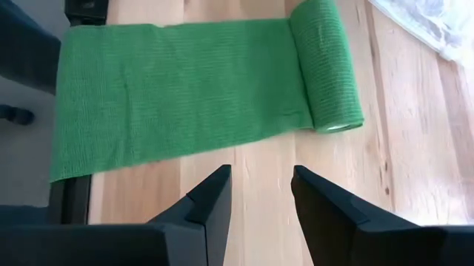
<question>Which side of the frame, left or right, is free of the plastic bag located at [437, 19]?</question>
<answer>left</answer>
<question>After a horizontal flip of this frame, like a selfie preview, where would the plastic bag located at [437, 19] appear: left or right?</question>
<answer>left</answer>
